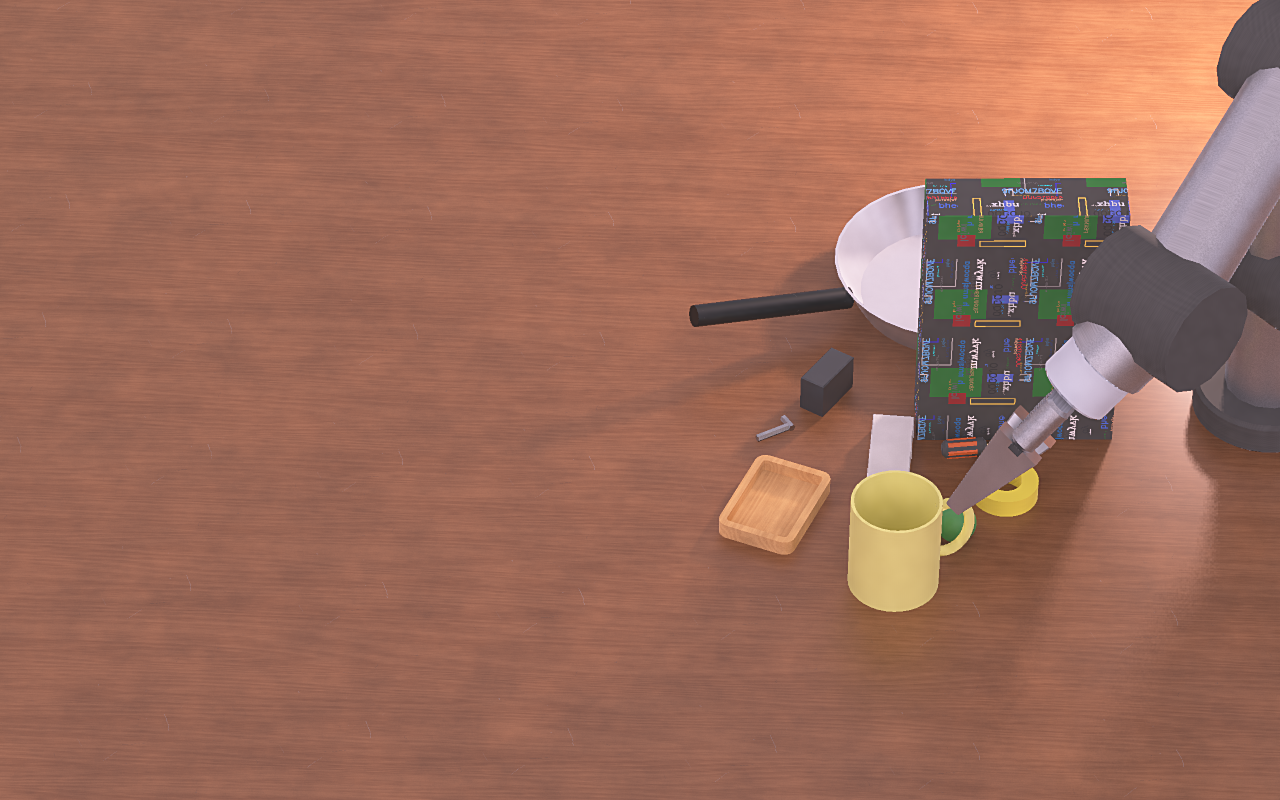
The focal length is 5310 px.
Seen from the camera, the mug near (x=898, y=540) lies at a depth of 4.94 m.
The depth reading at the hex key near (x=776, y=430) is 5.19 m.
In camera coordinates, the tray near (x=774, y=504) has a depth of 5.11 m.
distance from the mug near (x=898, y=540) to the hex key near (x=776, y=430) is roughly 0.28 m
